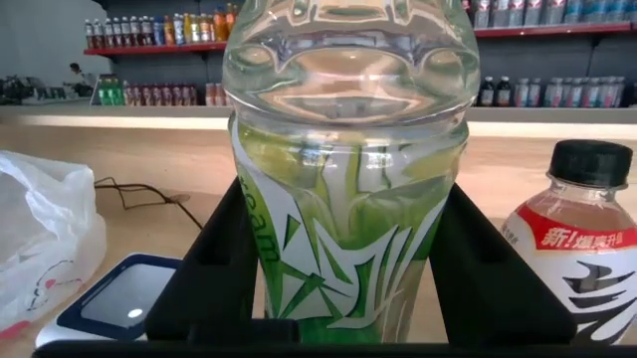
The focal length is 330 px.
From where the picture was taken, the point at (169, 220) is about 54 cm away.
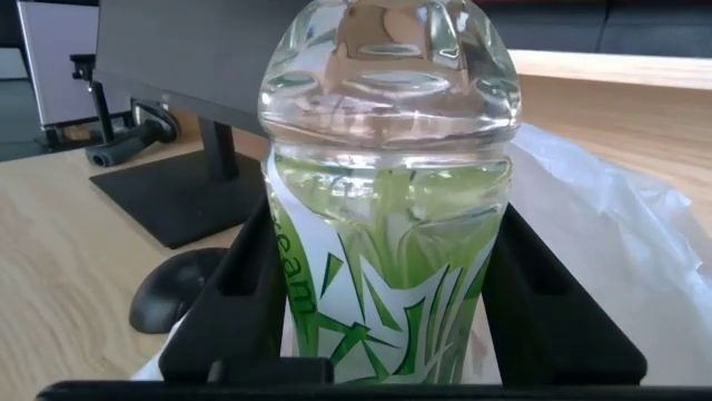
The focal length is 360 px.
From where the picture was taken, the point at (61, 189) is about 40 cm away.
